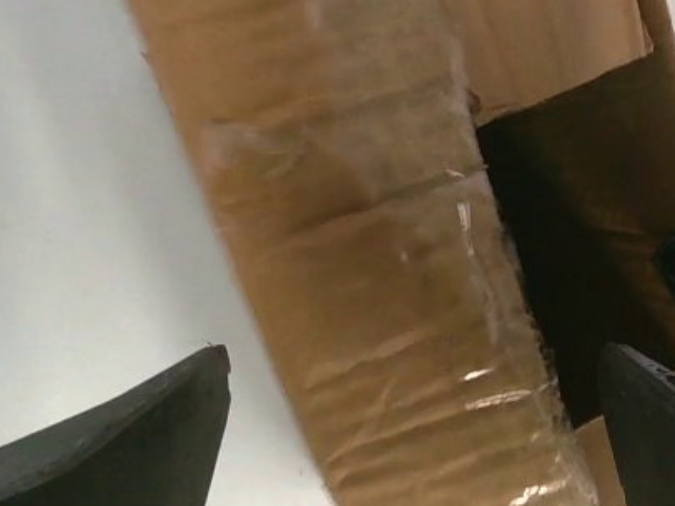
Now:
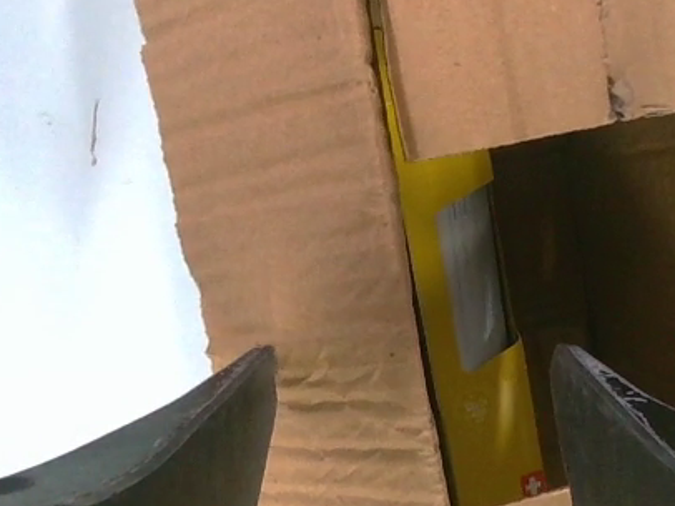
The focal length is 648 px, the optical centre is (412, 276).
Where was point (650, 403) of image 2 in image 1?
on the gripper
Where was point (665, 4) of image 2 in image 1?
out of view
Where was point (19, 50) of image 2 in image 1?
out of view
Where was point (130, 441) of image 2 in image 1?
on the gripper
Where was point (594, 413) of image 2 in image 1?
on the gripper
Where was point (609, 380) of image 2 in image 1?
on the gripper
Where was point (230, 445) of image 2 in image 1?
on the gripper
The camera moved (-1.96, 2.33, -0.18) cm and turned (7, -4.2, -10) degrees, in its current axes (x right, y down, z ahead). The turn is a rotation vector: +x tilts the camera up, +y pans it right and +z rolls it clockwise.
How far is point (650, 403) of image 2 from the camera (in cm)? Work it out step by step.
In image 1: it moves with the camera, so can't triangulate
Estimated depth ≈ 10.5 cm
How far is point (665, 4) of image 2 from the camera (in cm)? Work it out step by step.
In image 1: out of view, so can't triangulate
Estimated depth ≈ 14.6 cm
